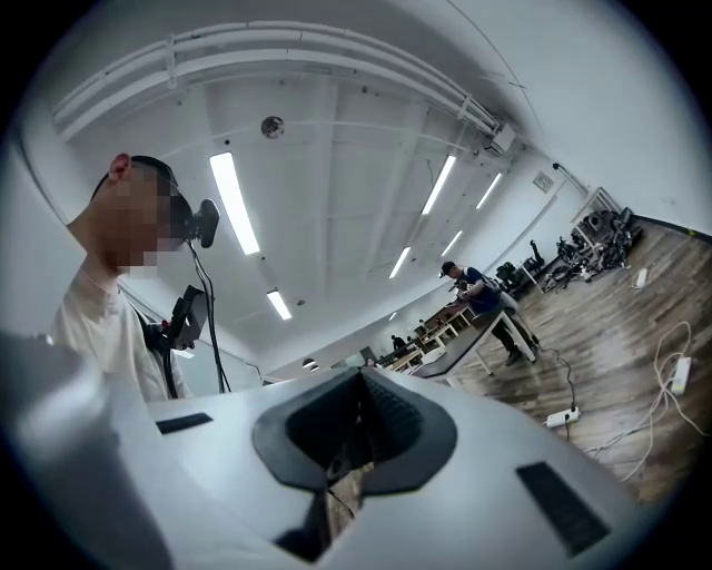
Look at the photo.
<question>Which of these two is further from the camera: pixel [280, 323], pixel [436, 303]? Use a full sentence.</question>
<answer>Between pixel [280, 323] and pixel [436, 303], the one lying at greater depth is pixel [436, 303].</answer>
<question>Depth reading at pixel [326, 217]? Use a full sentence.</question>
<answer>Relative to the camera, pixel [326, 217] sits at a depth of 3.21 m.</answer>
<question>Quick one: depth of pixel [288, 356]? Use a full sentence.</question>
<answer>In camera coordinates, pixel [288, 356] has a depth of 4.52 m.</answer>
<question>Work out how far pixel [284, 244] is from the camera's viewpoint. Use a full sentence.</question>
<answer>Measured from the camera, pixel [284, 244] is 3.23 m away.</answer>
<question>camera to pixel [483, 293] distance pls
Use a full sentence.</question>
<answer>The distance between the lens and pixel [483, 293] is 1.88 m.</answer>
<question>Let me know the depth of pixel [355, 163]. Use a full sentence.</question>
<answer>Pixel [355, 163] appears at a camera distance of 2.55 m.</answer>
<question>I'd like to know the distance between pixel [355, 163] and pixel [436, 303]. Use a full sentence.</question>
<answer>The distance from pixel [355, 163] to pixel [436, 303] is 5.10 m.</answer>
